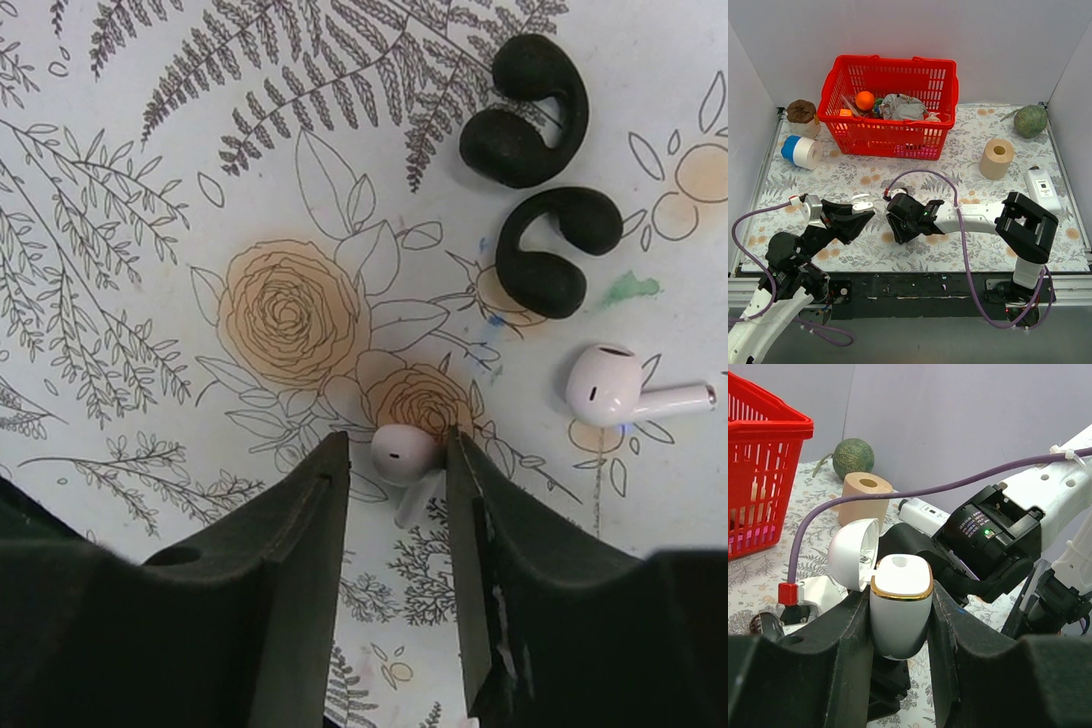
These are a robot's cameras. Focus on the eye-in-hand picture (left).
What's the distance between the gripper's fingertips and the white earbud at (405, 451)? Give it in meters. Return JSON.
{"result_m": 0.003}

